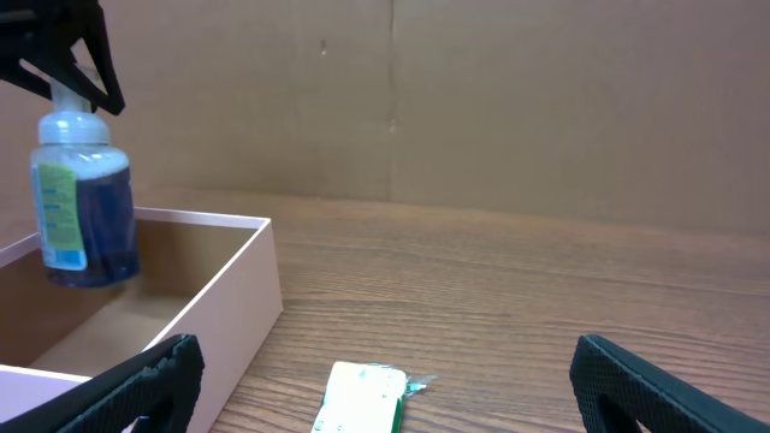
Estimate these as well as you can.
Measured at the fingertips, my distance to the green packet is 20.7 centimeters.
